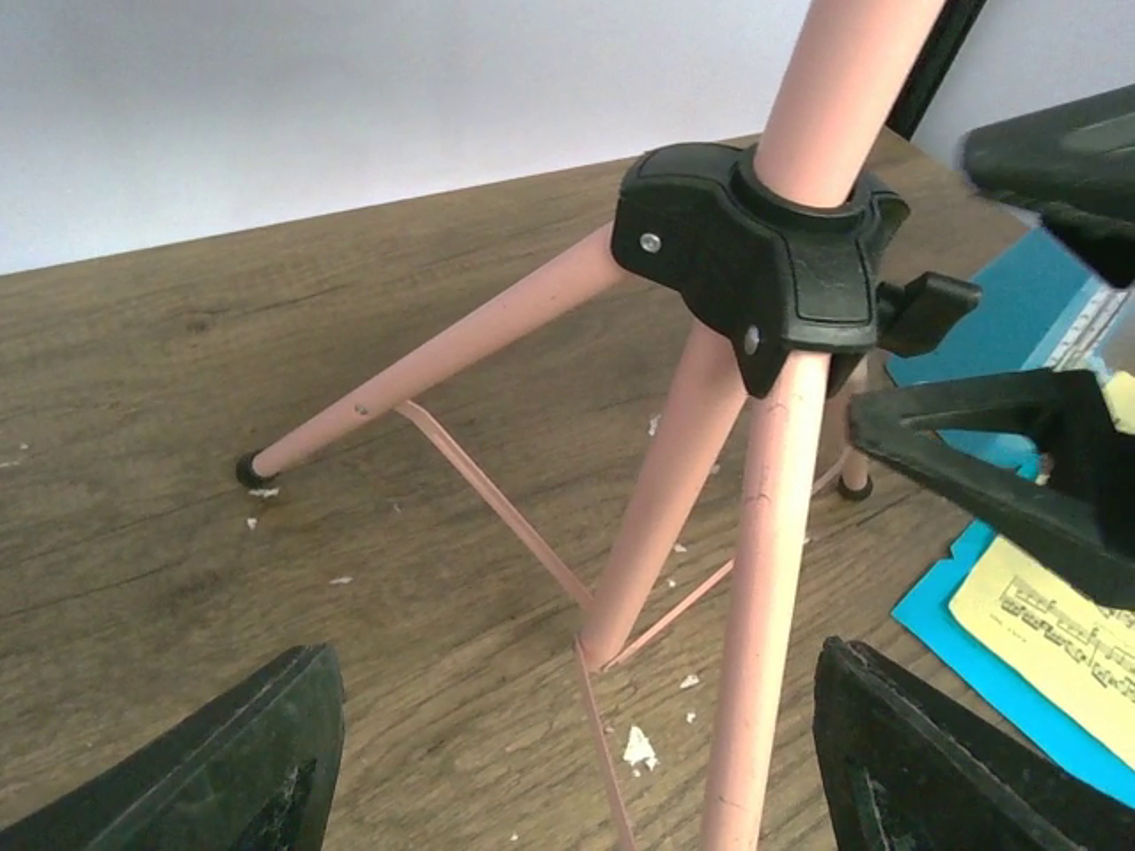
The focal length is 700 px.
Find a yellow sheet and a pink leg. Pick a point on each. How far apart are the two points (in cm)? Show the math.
Yellow sheet: at (1070, 646), depth ≈ 38.3 cm
Pink leg: at (706, 390), depth ≈ 17.2 cm
Difference across the image ≈ 27.7 cm
Depth difference = 38.3 − 17.2 = 21.1 cm
Total distance = √(difference across the image² + depth difference²) = √(27.7² + 21.1²) = 34.8 cm
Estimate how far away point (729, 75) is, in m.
0.648
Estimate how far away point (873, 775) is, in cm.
7.8
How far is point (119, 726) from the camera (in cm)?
29.8
